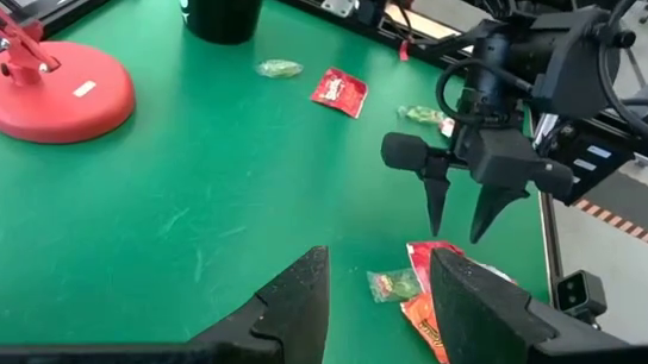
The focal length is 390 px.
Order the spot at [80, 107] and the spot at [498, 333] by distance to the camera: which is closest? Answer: spot at [498, 333]
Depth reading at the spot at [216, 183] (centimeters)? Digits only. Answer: 44.4
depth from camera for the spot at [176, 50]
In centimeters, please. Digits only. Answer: 57.0
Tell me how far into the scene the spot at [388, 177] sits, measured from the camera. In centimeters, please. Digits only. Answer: 51.3
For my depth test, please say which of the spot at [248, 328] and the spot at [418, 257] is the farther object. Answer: spot at [418, 257]
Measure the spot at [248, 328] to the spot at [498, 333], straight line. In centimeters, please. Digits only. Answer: 4.4
